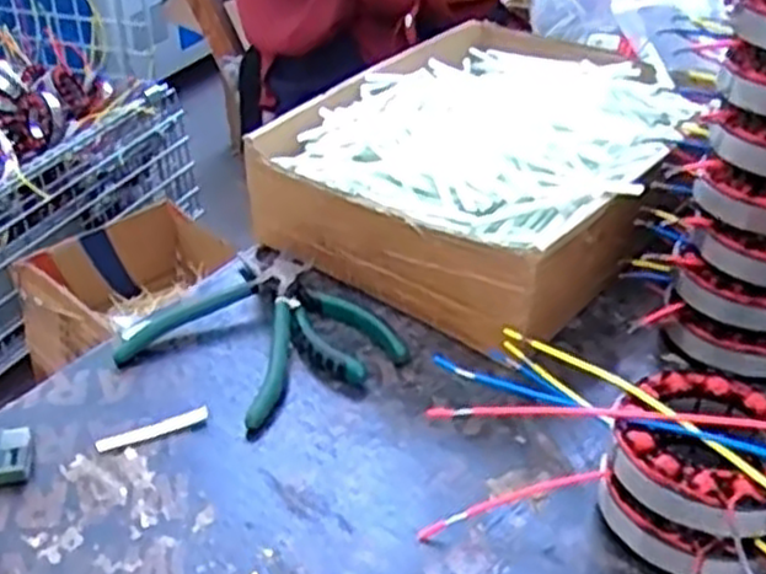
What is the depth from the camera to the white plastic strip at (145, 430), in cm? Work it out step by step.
Opposite edges: (95, 449), (208, 412)
Actual size across the line of sight: about 7.1 cm
Size in the image = sqrt((208 - 95)^2 + (449 - 412)^2) = 119 px
Focal length: about 890 px
Distance = focal length * actual size / size in the image = 890 * 7.1 / 119 = 53.1 cm
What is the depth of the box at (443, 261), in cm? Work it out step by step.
Opposite edges: (248, 203), (642, 203)
Actual size across the line of sight: about 30.3 cm
Size in the image = 642 - 248 = 394 px
Distance = focal length * actual size / size in the image = 890 * 30.3 / 394 = 68.4 cm
